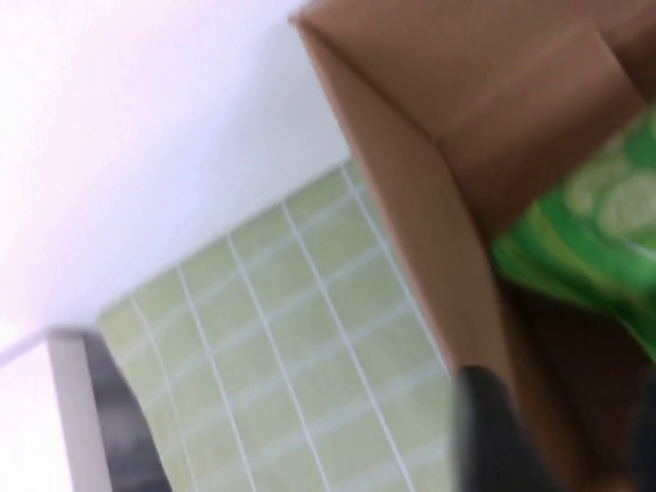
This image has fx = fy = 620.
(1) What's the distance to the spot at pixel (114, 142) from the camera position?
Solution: Roughly 0.306 metres from the viewpoint.
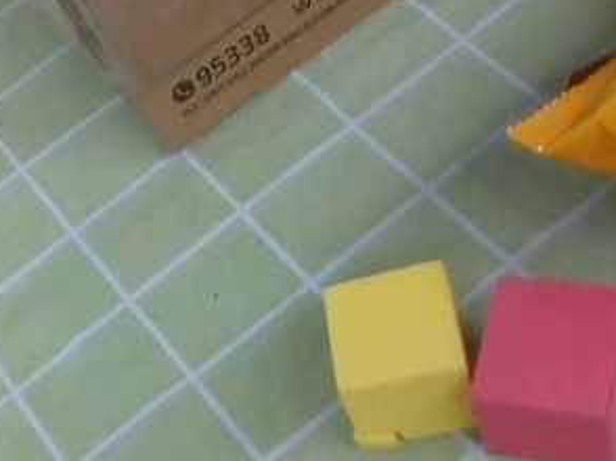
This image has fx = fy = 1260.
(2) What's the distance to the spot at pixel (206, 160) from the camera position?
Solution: Roughly 0.444 metres from the viewpoint.
